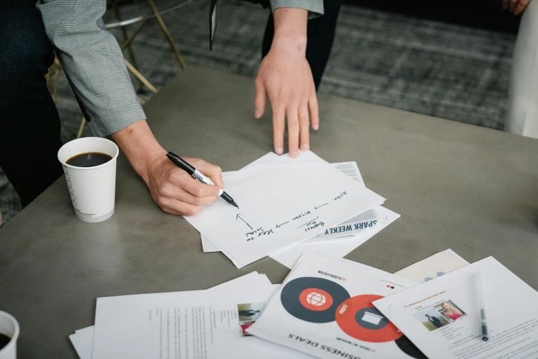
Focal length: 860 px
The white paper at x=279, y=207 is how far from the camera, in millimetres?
Approximately 1266 millimetres.
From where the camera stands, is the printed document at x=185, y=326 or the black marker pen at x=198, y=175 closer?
Going with the printed document.
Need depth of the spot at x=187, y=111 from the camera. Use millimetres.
Its depth is about 1497 millimetres.
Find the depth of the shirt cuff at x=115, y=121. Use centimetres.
I'd say 135.4 centimetres.
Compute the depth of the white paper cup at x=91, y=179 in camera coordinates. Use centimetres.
It's about 117.5 centimetres away.
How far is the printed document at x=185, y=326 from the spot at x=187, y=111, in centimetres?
Looks like 52.8 centimetres.
